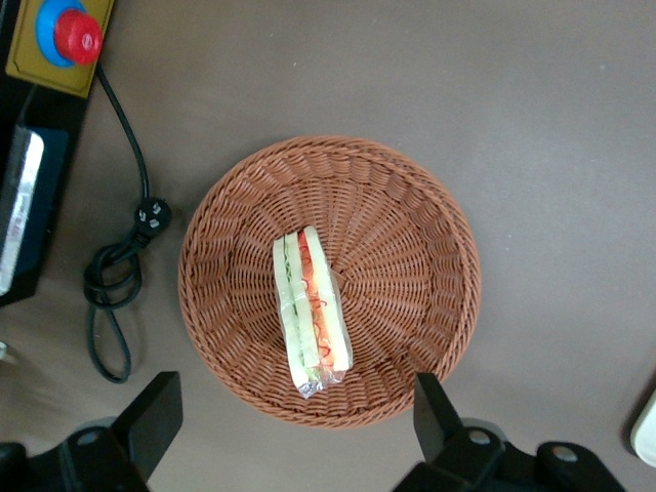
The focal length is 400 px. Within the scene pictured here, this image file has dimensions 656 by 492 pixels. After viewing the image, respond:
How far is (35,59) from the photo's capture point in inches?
12.75

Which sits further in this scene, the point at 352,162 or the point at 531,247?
the point at 531,247

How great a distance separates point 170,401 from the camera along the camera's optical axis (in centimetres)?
13.9

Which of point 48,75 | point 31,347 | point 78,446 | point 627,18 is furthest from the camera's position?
point 31,347

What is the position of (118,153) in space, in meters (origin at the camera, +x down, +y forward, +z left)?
(-0.105, 0.424, 0.228)

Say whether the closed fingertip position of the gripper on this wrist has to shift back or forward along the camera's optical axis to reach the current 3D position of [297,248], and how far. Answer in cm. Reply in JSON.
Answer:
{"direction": "forward", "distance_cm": 22.5}

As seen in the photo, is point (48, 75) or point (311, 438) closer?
point (48, 75)

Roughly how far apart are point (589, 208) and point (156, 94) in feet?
1.529

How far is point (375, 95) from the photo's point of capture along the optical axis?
401 millimetres

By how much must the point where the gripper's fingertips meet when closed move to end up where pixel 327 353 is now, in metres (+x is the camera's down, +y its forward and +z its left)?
(0.032, 0.165, -0.009)

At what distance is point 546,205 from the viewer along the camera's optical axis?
41.2cm

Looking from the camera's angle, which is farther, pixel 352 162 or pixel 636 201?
pixel 636 201

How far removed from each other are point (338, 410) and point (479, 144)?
312 millimetres

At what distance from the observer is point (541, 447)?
0.100 m

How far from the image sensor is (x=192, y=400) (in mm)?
476

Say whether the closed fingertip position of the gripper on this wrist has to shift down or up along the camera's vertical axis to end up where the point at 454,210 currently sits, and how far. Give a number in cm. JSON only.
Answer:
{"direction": "up", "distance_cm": 8.9}

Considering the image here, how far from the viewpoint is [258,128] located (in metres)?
0.412

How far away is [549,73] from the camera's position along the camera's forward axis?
15.30 inches

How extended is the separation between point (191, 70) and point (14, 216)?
21.2 centimetres

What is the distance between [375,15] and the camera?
387 millimetres

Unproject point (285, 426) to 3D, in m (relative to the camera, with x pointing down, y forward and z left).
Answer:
(0.211, 0.476, 0.054)

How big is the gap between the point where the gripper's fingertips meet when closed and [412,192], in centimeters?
25.3

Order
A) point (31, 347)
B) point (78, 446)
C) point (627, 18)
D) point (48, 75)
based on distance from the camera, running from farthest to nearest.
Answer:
point (31, 347), point (627, 18), point (48, 75), point (78, 446)

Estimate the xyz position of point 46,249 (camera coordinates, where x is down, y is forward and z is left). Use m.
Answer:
(-0.002, 0.446, 0.321)

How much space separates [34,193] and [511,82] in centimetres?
46.8

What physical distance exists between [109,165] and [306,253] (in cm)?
24.0

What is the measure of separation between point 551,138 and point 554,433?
0.332 metres
